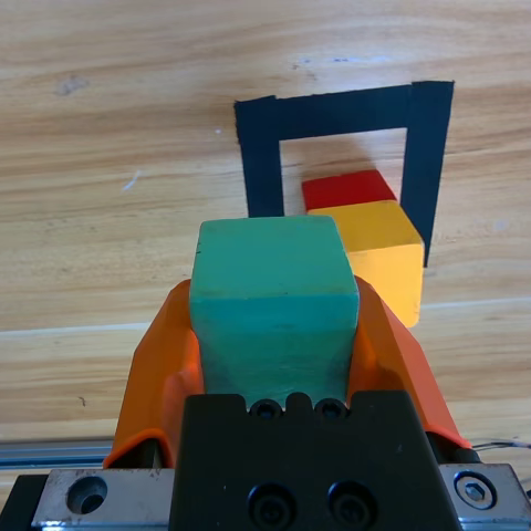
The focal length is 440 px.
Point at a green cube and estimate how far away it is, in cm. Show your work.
Location: (271, 289)
Opposite edges: (190, 314), (358, 308)
Apparent span = √((358 − 190)² + (314 − 308)²) = 168 px
Actual span ≈ 4.1 cm
Depth = focal length × actual span ÷ apparent span = 440 × 4.1 ÷ 168 = 10.7 cm
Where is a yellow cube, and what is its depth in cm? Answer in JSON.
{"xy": [376, 246], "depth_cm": 15.8}
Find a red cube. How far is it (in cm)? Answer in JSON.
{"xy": [346, 187], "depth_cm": 21.1}
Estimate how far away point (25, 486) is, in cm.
7.5
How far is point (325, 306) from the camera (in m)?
0.105
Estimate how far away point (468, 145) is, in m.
0.215
